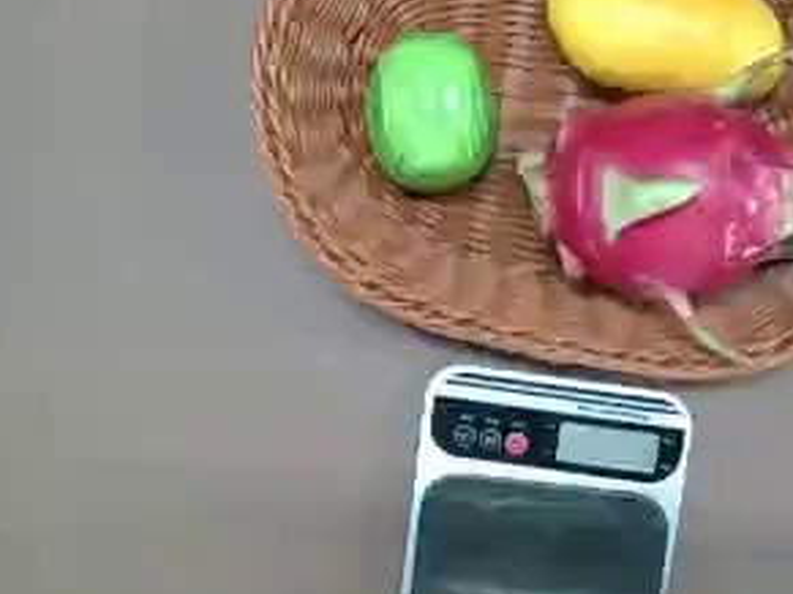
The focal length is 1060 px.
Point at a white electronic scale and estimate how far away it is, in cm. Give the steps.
Position in the image: (546, 497)
Edge pixels: (410, 537), (667, 570)
Size in the image = √((667 - 410)² + (570 - 537)²) = 259 px
Real size ≈ 14.3 cm
Distance = focal length · real size / size in the image = 1060 · 14.3 / 259 = 58.5 cm
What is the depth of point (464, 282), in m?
0.564
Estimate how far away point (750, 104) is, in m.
0.548
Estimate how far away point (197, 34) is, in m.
0.583
